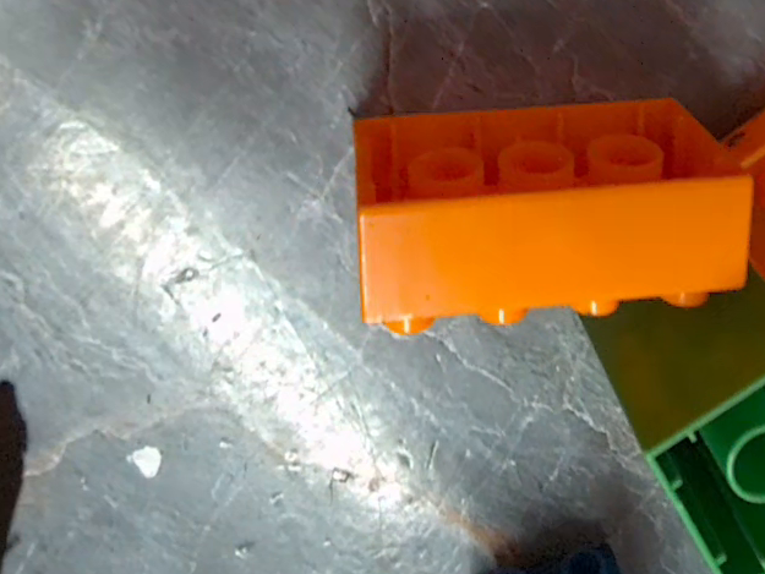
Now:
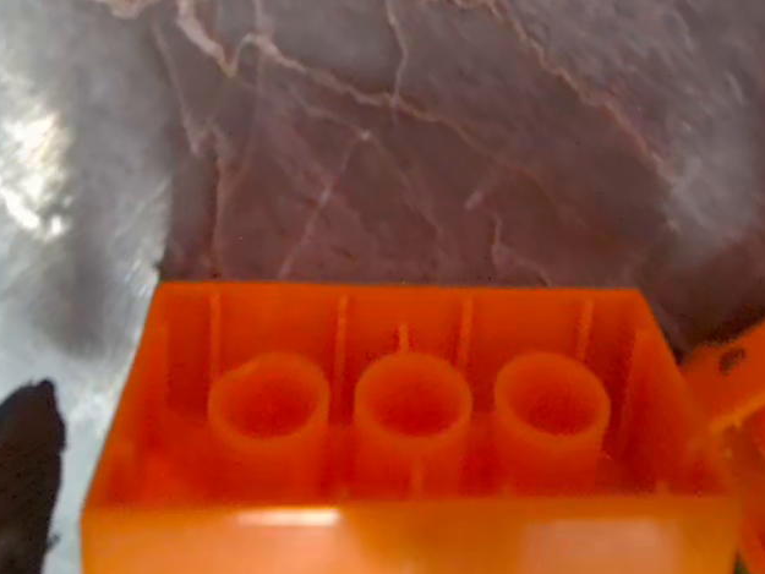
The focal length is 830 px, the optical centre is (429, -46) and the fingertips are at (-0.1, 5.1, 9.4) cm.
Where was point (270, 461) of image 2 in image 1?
[456, 188]
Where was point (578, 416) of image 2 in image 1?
[643, 158]
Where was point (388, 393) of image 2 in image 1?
[519, 158]
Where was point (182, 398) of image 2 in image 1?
[388, 171]
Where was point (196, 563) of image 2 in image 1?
[427, 233]
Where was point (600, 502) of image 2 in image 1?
[663, 184]
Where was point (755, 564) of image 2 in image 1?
out of view
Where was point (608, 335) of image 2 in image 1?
[657, 122]
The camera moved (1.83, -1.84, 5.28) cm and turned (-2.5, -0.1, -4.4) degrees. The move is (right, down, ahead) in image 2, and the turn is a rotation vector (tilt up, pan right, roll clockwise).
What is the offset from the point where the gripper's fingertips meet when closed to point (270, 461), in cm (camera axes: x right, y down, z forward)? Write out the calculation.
Match in image 1: (456, 188)
Lens distortion: small
With the camera's turn undone = (456, 188) rotated by (2.5, 0.1, 4.4) degrees = (441, 151)
Parallax in y = 151 - 461 = -310 px
Pixels from centre = 151 - (-46) = 197 px
Depth = (focal length · move down - pixels from centre · move ahead) / parallax = (830 · (-1.84) - 197 · 5.28) / (-310) = (-1527.2 - 1040.16) / (-310) = -2567.36 / (-310) = 8.3 cm
Right of the camera ≈ -1.6 cm
Down from the camera ≈ 4.7 cm
Offset = (right, down, depth) - fingertips = (-1.6, 4.7, 8.3) - (-0.1, 5.1, 9.4) = (-1.5, -0.4, -1.1) cm
Would the fingertips close on that exact spot? yes
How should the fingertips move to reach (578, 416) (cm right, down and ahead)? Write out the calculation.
Match in image 1: (643, 158)
Lens distortion: small
With the camera's turn undone = (643, 158) rotated by (2.5, 0.1, 4.4) degrees = (628, 136)
Parallax in y = 136 - 416 = -280 px
Pixels from centre = 136 - (-46) = 182 px
Depth = (focal length · move down - pixels from centre · move ahead) / parallax = (830 · (-1.84) - 182 · 5.28) / (-280) = (-1527.2 - 960.96) / (-280) = -2488.16 / (-280) = 8.9 cm
Right of the camera ≈ 1.6 cm
Down from the camera ≈ 4.6 cm
Offset = (right, down, depth) - fingertips = (1.6, 4.6, 8.9) - (-0.1, 5.1, 9.4) = (1.7, -0.5, -0.5) cm
Would the fingertips close on that exact spot? yes
